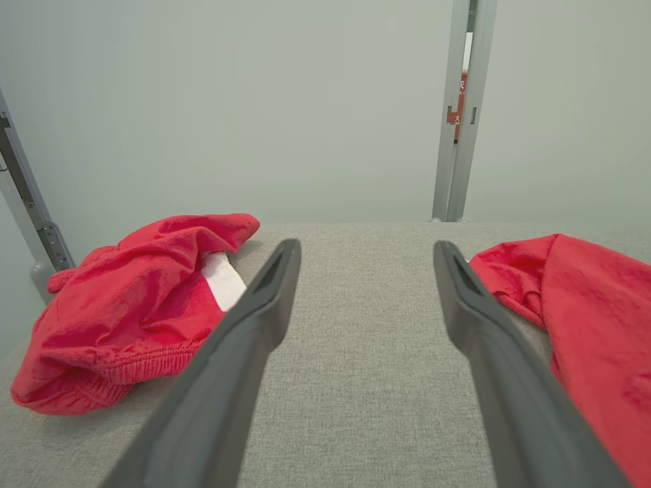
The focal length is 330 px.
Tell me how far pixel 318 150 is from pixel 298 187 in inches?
3.94

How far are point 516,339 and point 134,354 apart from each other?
9.04 inches

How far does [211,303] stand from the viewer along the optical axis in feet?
1.028

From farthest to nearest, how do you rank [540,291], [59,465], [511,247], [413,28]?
[413,28] > [511,247] > [540,291] > [59,465]

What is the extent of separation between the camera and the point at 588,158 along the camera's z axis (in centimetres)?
67.7

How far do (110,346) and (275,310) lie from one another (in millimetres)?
202

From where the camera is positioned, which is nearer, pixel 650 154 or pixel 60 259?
pixel 650 154

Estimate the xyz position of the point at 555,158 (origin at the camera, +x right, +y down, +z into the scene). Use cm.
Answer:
(51.4, -19.2, 68.6)

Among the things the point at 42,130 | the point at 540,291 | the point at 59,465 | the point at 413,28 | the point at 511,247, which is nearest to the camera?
the point at 59,465

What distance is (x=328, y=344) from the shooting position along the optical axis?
0.911ft

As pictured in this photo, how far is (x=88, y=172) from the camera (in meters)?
0.805

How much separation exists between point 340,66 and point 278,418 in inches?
25.01

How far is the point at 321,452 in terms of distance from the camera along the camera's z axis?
20.8 centimetres

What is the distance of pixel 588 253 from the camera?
0.281 metres

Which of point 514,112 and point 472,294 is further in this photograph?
point 514,112

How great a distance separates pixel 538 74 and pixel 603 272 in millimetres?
541

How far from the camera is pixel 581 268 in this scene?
10.47 inches

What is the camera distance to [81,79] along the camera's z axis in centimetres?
70.2

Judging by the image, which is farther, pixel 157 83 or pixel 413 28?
pixel 157 83

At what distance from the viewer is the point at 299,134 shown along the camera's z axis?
71.7cm

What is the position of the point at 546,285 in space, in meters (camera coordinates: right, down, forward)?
(0.195, 0.037, 0.276)

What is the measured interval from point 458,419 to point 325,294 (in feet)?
0.529

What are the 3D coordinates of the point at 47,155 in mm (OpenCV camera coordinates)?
(-647, -207, 791)
